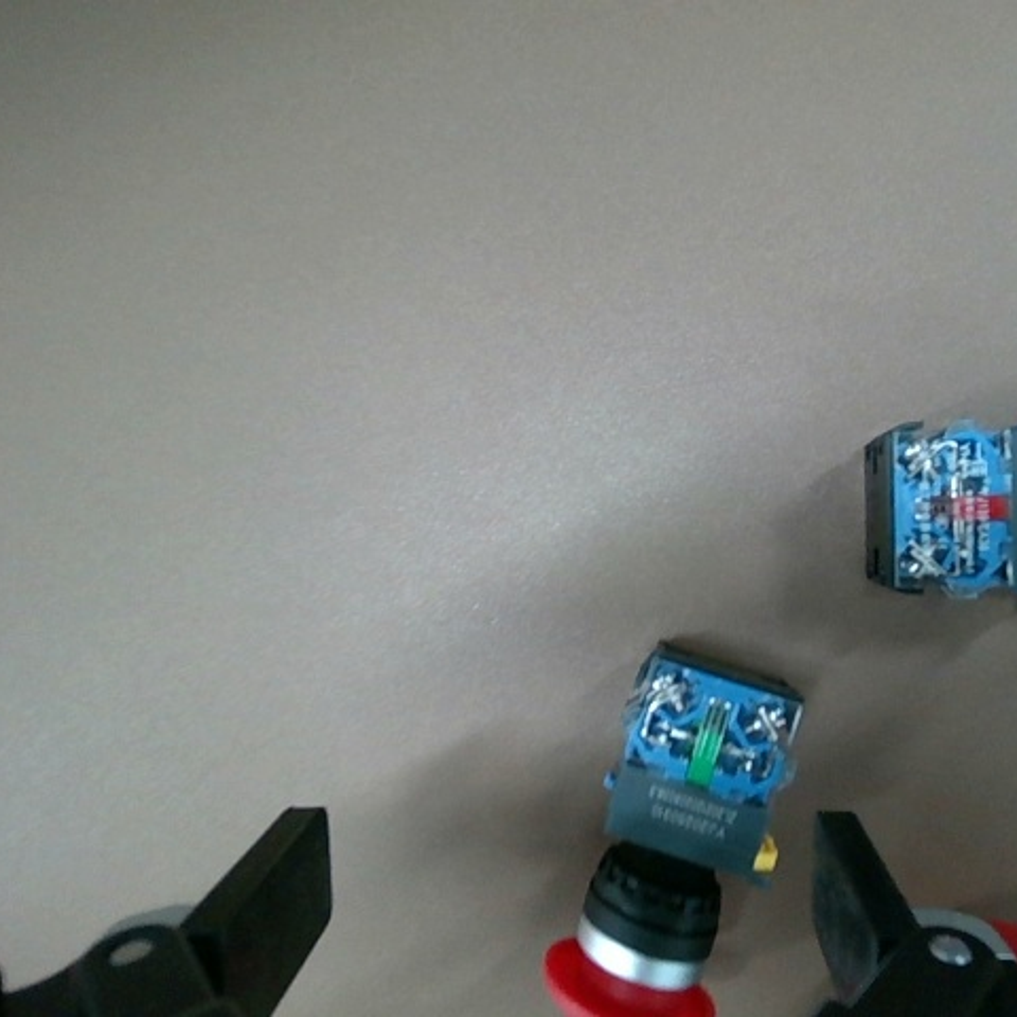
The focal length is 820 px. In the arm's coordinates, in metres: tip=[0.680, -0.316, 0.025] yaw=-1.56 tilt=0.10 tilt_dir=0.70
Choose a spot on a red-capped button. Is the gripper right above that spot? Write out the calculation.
Red-capped button: at (683, 846)
Where the gripper would land: (592, 773)
Gap right in the image: about 0.022 m
Gap up in the image: about -0.006 m
Image right, in the arm's axes = (cos(yaw), sin(yaw)) = (cos(-1.56), sin(-1.56)) = (0.011, -1.000)
Image up, in the arm's axes = (-sin(yaw), cos(yaw)) = (1.000, 0.011)
Move = gap right * image right + gap up * image up = 0.022 * (0.011, -1.000) + (-0.006) * (1.000, 0.011) = (-0.006, -0.022) m
Target = tip + move = (0.680, -0.316) + (-0.006, -0.022) = (0.674, -0.338) m
Length of the move = sqrt((-0.006)^2 + (-0.022)^2) = 0.023 m
Lined up (within 0.02 m)? 0.023 >= 0.02, so no
